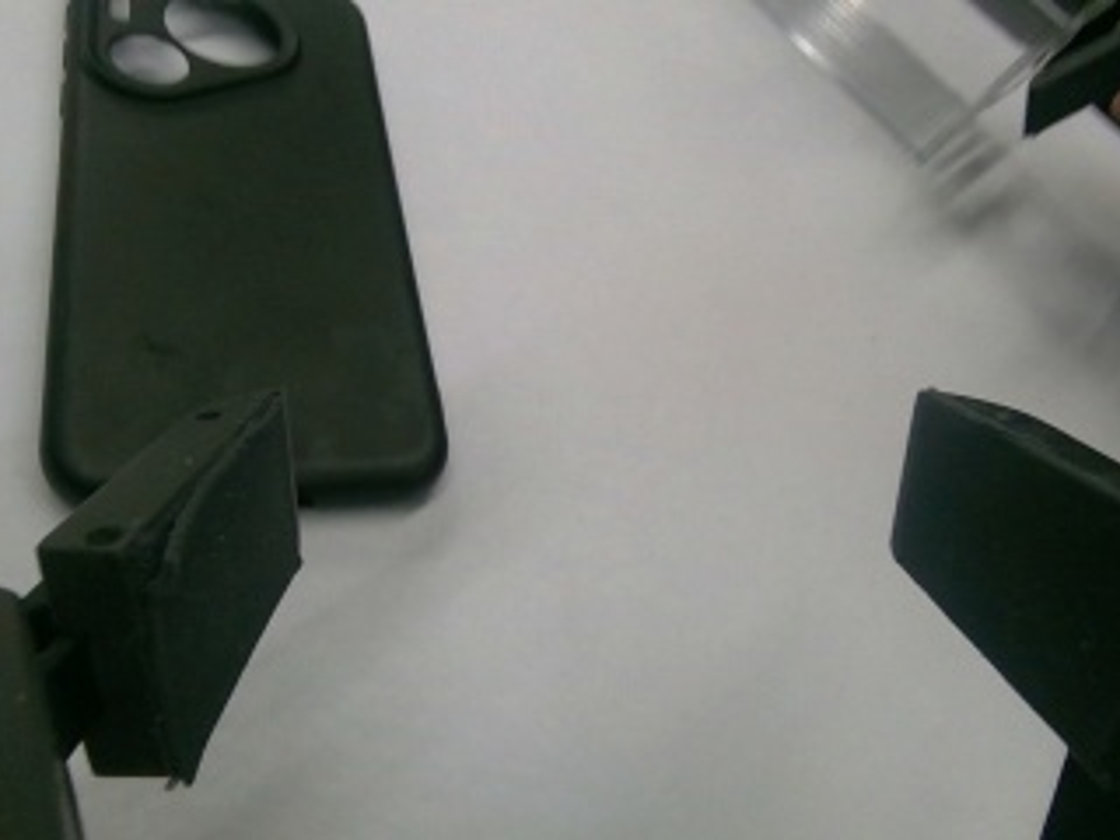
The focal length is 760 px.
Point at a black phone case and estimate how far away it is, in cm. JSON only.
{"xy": [236, 271], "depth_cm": 16.7}
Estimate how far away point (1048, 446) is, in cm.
7.9
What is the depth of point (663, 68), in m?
0.300
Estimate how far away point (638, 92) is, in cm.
28.5
